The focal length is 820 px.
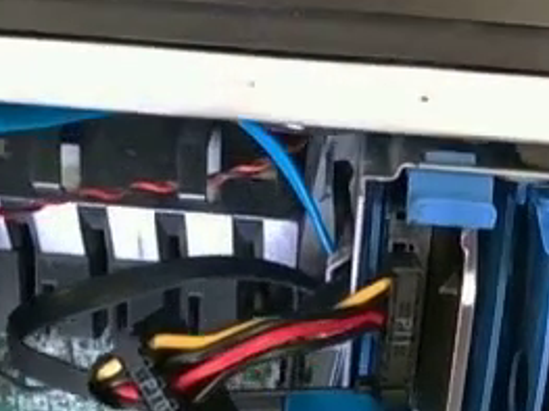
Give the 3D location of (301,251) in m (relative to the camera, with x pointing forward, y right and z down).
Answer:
(0.220, 0.008, 0.012)

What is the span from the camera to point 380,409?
164mm

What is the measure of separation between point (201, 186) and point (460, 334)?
0.249 feet

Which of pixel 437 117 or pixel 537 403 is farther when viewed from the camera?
pixel 537 403

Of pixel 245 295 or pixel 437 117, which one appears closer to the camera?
pixel 437 117

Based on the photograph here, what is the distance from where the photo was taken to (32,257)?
0.24m

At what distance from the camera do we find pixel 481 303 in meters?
0.20

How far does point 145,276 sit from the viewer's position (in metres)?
0.22

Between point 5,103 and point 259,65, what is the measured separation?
50mm

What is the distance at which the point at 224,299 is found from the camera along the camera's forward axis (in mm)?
231

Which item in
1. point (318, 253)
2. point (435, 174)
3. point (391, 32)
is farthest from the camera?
point (318, 253)

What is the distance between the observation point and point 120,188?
0.683 feet

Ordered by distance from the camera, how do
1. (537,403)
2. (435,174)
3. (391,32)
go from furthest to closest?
(537,403) → (435,174) → (391,32)

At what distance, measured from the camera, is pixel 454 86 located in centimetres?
13.5

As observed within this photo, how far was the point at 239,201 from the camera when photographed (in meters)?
0.21

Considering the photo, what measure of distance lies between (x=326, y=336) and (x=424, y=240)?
0.092 ft

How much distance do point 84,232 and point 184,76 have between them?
0.10 metres

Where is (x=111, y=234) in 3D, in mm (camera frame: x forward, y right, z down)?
(226, -44, 8)

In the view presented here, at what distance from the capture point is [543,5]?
0.13m

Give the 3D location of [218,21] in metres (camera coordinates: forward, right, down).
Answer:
(0.137, -0.009, -0.030)

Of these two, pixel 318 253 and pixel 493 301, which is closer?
pixel 493 301

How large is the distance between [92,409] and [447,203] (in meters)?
0.22

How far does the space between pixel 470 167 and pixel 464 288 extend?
0.03 meters
